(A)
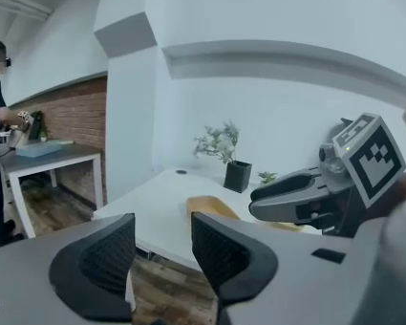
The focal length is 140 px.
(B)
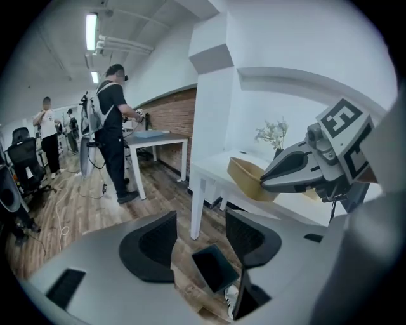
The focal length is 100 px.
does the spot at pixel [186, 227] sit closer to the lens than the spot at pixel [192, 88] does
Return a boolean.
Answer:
True
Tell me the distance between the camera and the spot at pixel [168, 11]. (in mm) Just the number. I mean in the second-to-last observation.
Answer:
590
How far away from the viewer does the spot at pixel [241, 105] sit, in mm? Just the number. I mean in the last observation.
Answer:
804
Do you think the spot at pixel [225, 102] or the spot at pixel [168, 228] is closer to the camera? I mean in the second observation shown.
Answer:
spot at pixel [168, 228]
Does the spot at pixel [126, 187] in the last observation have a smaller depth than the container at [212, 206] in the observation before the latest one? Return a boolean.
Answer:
False
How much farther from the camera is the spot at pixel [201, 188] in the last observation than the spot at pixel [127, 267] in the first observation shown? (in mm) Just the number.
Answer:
427
